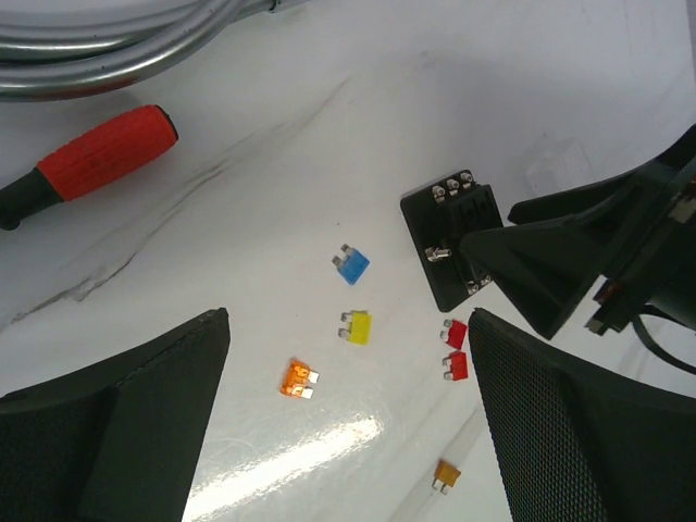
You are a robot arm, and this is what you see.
The distance from the fingertips to the blue fuse at (353, 263) is 114 millimeters.
The straight-line distance between the gripper tips and the yellow fuse at (359, 321) is 115 millimeters.
To line the gripper up with the small orange fuse at (300, 375), it needs to move 20 millimeters to the left.
The fingertips would draw level with the small orange fuse at (300, 375) after a forward move of 23 millimeters.
